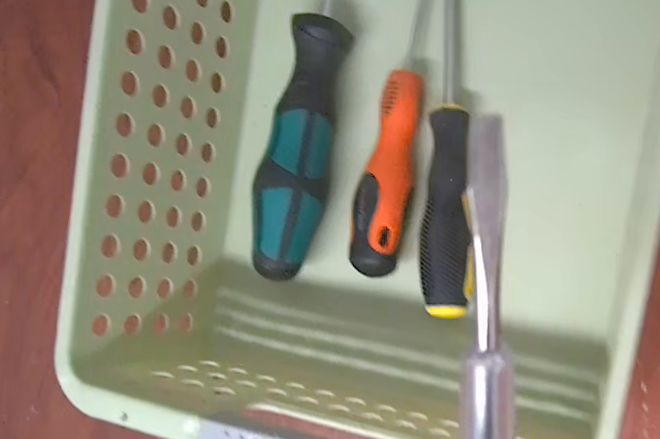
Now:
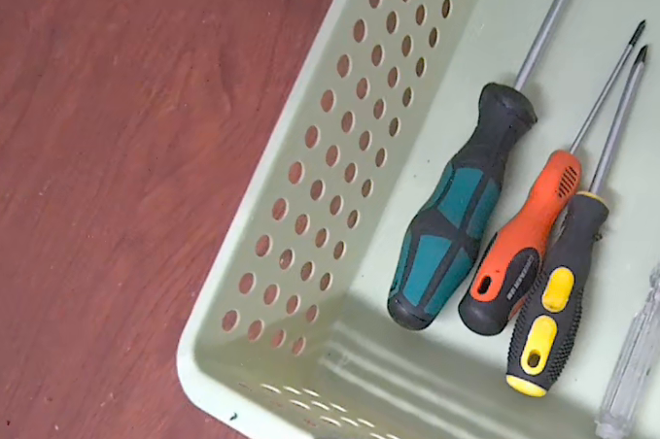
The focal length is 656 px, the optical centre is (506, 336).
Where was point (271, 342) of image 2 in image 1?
[154, 329]
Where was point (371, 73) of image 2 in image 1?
[170, 38]
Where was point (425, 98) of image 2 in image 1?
[243, 39]
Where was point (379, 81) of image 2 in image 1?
[182, 42]
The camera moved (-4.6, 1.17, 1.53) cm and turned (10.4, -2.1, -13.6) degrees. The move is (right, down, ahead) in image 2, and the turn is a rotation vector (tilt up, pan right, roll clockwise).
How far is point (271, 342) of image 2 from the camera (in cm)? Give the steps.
Match in image 1: (154, 329)
Lens distortion: small
With the camera's turn undone = (154, 329) rotated by (-10.4, 2.1, 13.6) degrees = (180, 368)
Parallax in x = 180 − 271 = -91 px
Pixels from centre = 180 − 506 = -326 px
Depth = (focal length × move right − pixels from centre × move ahead) ÷ parallax = (656 × (-4.6) − (-326) × 1.53) ÷ (-91) = (-3017.6 − (-498.78)) ÷ (-91) = -2518.82 ÷ (-91) = 27.7 cm
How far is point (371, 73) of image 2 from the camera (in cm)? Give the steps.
Match in image 1: (170, 38)
Lens distortion: small, but non-square pixels can throw off triangulation
Depth by eye ≈ 27.7 cm
